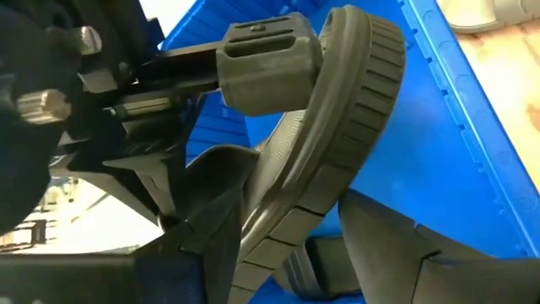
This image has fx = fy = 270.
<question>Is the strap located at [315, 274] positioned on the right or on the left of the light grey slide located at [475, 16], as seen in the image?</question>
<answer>left</answer>
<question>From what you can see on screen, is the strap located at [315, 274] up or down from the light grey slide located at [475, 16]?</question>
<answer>down</answer>
